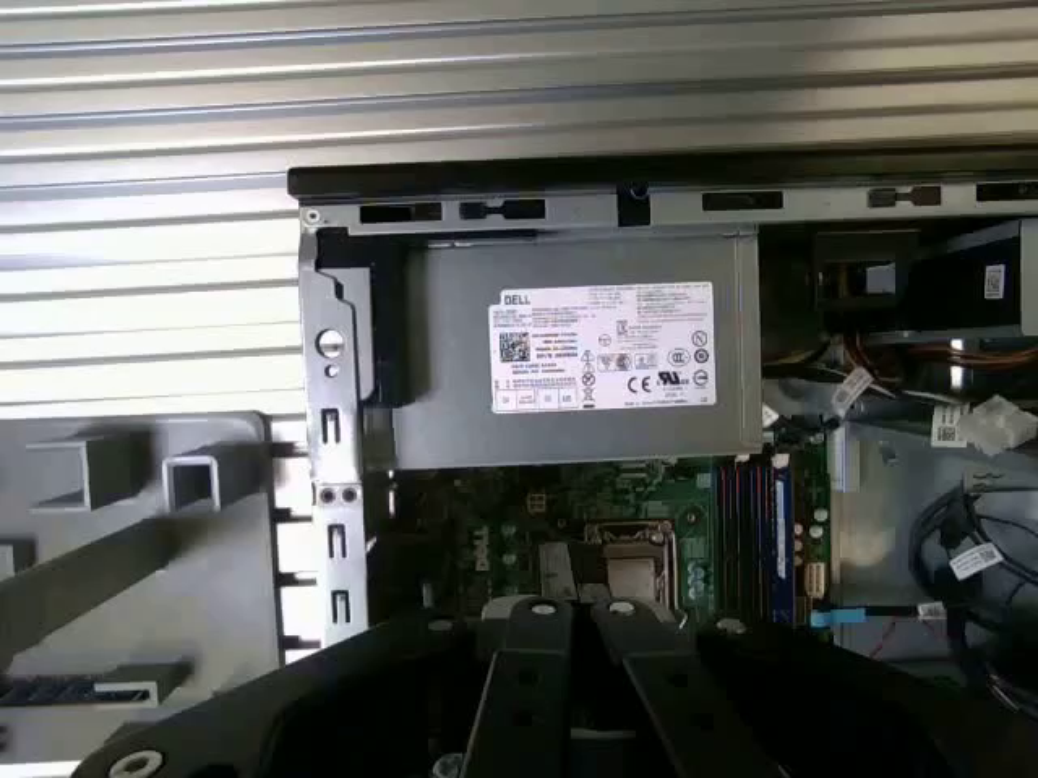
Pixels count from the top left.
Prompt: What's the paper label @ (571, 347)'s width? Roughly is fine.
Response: 43 mm.

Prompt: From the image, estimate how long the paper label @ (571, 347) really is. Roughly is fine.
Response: 77 mm.

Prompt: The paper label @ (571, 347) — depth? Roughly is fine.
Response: 223 mm.

